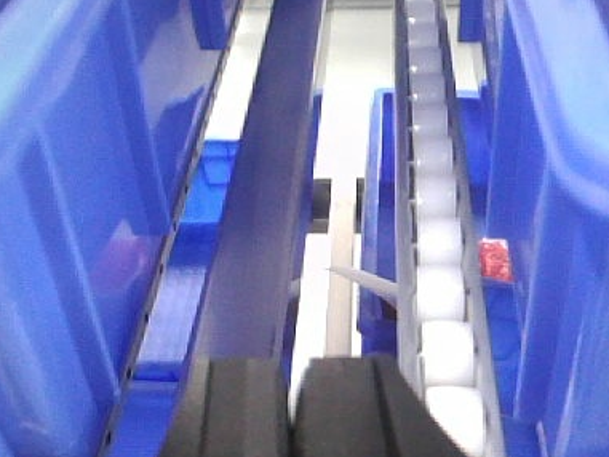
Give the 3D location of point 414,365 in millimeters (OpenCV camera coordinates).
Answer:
(47, 59, 343)

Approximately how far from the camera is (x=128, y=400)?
0.333 meters

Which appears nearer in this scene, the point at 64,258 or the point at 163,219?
the point at 64,258

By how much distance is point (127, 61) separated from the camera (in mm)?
306

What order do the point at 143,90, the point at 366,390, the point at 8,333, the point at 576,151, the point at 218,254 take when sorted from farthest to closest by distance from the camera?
the point at 218,254 > the point at 143,90 > the point at 8,333 > the point at 576,151 > the point at 366,390

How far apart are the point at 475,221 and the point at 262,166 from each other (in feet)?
0.403

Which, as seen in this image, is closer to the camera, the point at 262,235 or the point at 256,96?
the point at 262,235

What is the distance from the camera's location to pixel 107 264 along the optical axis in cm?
31.4

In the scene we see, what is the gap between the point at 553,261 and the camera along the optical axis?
0.240m

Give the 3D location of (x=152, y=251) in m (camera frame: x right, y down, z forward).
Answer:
(-0.073, 0.011, 0.379)

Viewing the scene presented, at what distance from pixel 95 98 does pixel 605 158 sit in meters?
0.185

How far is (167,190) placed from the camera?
1.372 ft

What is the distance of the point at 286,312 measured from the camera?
1.121ft

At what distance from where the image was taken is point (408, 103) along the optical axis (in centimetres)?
49.3

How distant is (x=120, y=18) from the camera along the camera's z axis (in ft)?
0.960

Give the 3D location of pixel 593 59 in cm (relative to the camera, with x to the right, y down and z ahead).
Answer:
(7.1, -4.1, 19.5)

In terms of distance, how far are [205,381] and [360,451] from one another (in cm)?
2.4

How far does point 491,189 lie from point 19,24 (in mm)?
220

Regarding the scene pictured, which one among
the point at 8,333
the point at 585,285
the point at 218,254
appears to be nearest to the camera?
the point at 585,285

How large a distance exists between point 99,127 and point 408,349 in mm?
163

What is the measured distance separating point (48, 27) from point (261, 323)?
15.4cm

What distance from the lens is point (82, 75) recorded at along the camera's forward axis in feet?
0.888

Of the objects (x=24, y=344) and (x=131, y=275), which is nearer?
(x=24, y=344)
